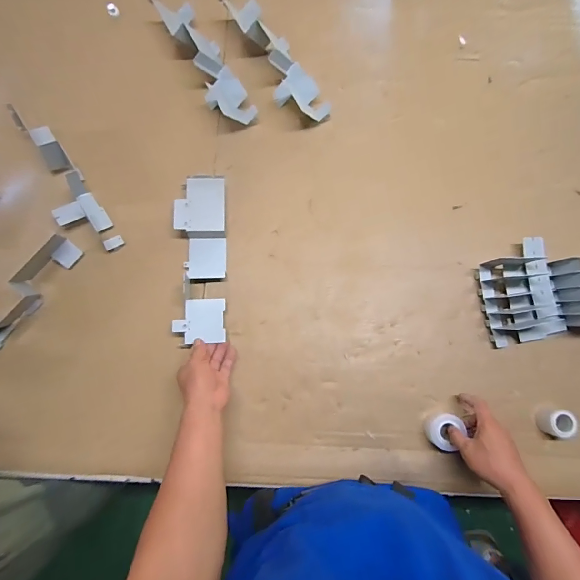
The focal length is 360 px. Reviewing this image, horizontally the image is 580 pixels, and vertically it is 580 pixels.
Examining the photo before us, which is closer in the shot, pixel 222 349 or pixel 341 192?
pixel 222 349

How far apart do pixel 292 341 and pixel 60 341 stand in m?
0.428

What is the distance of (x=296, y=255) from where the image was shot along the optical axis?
71.1cm

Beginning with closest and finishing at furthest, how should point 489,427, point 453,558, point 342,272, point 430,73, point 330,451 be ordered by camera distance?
point 453,558
point 489,427
point 330,451
point 342,272
point 430,73

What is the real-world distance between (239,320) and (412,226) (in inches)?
15.34

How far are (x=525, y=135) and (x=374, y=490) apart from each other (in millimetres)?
761

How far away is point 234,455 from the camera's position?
61.3cm

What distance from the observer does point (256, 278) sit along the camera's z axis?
70.0cm

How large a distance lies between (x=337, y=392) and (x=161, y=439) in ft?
1.081

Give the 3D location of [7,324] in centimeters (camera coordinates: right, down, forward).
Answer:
(-52.7, 6.3, 67.3)

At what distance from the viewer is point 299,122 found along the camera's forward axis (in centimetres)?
75.8

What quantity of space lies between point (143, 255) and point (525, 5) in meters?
0.968

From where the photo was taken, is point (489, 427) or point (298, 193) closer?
point (489, 427)

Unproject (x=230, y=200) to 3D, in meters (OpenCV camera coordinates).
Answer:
(-0.118, -0.178, 0.717)

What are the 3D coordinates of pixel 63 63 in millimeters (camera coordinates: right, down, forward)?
(-515, -515, 818)

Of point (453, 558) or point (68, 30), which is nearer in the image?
point (453, 558)

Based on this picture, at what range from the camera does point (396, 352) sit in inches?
26.38

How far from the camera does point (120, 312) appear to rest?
68.4cm

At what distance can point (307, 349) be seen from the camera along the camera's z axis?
680 millimetres

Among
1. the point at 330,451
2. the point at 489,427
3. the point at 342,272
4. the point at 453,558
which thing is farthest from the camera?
the point at 342,272

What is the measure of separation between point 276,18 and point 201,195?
48.8cm

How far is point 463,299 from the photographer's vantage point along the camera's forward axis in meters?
0.684

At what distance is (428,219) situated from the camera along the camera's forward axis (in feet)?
2.378
